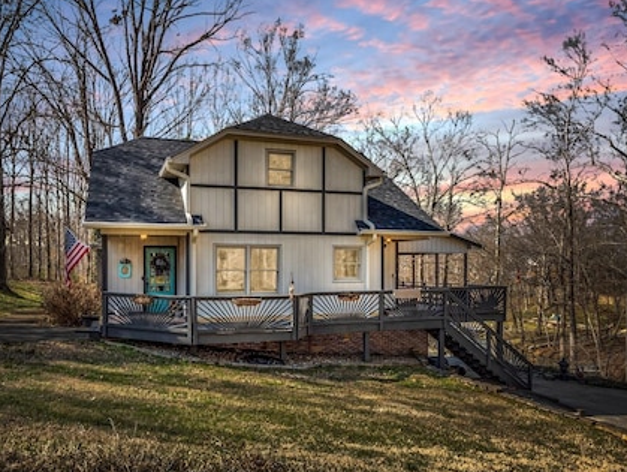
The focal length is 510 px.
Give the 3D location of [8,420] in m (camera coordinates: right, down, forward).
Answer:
(-3.88, 2.33, 5.99)

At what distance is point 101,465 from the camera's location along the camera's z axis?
4.58 metres

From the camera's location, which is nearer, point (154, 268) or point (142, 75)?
point (154, 268)

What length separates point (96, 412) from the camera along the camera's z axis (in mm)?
6804

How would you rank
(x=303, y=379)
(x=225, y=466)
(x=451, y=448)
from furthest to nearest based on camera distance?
(x=303, y=379) → (x=451, y=448) → (x=225, y=466)

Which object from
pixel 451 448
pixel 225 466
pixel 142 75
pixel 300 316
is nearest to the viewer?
pixel 225 466

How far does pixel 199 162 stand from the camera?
1559 cm

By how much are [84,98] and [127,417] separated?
79.0ft

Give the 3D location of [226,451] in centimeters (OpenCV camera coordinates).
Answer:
(-102, 253, 572)

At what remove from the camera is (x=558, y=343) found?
1483 inches

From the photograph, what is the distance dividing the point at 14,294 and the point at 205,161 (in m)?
14.3

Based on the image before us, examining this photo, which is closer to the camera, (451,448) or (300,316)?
(451,448)

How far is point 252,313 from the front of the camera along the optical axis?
46.2 ft

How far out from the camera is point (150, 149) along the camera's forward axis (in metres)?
19.6

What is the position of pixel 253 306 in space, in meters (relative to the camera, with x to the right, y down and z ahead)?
(-1.71, 1.99, 14.03)

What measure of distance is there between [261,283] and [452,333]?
6.28 metres

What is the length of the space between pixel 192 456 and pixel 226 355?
843 cm

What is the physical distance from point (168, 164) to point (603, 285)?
34.3 meters

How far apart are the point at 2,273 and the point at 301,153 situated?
55.4 feet

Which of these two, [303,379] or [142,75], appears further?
[142,75]

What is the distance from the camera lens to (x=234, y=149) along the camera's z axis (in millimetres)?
15941

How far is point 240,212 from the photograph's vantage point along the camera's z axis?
625 inches

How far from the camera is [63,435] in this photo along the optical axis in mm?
5608
